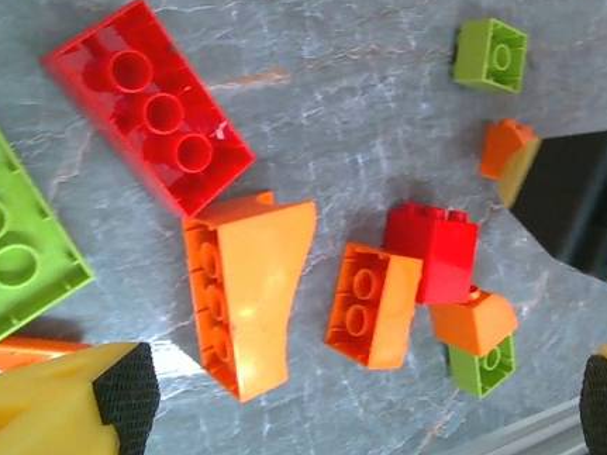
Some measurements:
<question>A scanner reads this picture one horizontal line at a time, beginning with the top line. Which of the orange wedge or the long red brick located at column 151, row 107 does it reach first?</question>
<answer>the long red brick</answer>
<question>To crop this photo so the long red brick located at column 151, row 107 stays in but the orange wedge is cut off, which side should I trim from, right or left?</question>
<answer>right</answer>
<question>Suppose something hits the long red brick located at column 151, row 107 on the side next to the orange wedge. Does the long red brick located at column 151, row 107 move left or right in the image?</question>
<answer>left</answer>
